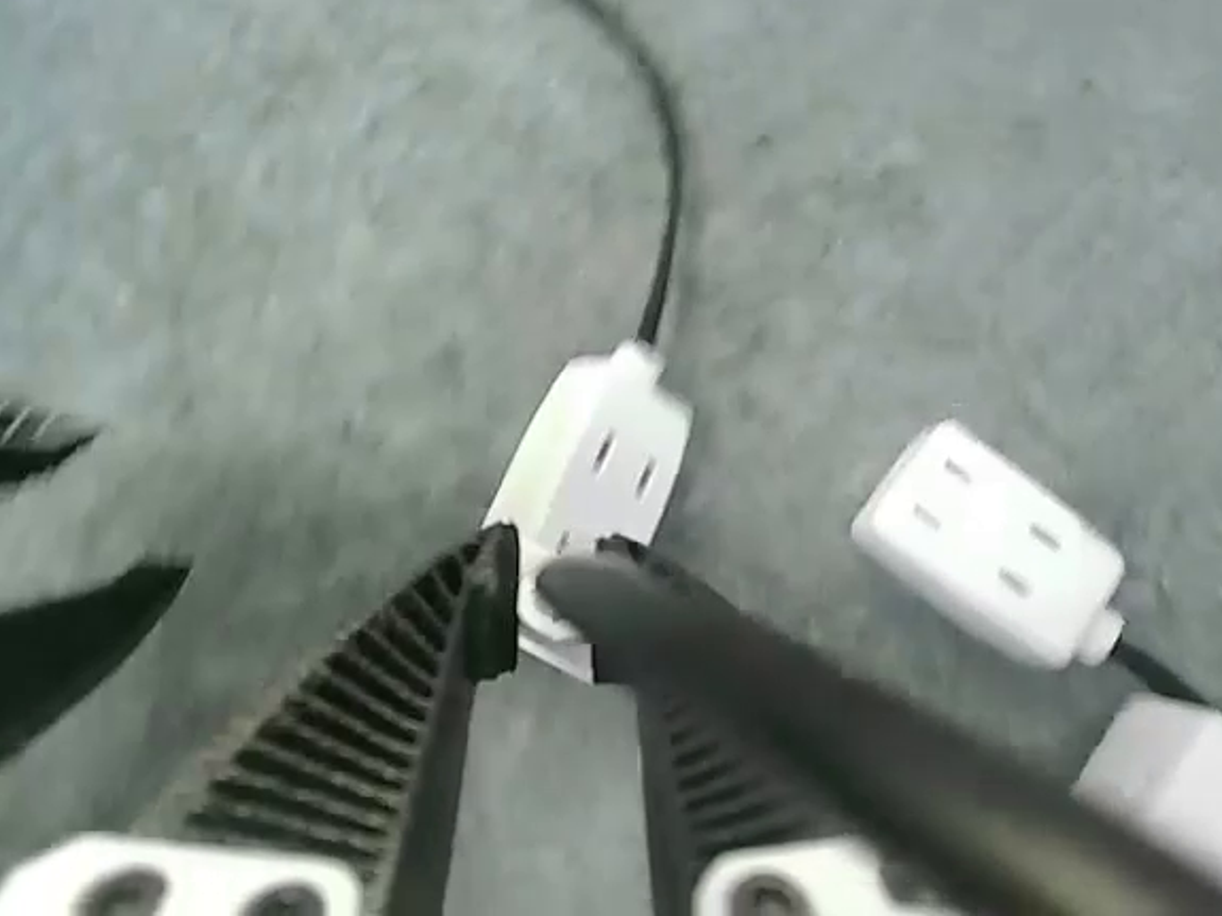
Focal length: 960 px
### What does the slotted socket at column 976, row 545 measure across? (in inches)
Around 1.3 in across.

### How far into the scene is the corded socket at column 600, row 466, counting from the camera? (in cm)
Estimated at 19.4 cm.

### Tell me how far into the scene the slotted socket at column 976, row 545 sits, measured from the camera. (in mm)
It's about 199 mm away.

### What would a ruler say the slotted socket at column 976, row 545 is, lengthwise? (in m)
Around 0.057 m, longest side.

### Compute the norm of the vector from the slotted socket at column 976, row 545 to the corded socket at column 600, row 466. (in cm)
I get 8.0 cm.

